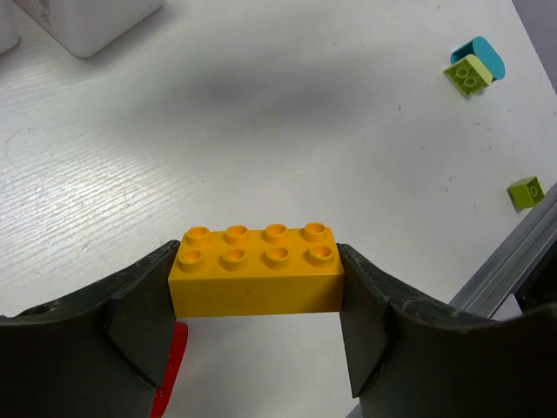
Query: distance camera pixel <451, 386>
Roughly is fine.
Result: 57 mm
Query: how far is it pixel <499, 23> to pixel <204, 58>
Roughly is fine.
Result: 481 mm
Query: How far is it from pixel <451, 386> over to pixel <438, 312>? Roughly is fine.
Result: 21 mm
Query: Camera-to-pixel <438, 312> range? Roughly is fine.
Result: 75 mm
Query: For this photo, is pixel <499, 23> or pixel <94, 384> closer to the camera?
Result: pixel <94, 384>
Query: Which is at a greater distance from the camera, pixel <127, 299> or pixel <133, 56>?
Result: pixel <133, 56>
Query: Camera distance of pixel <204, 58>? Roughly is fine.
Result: 284 mm
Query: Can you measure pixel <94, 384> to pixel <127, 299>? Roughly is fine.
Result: 21 mm
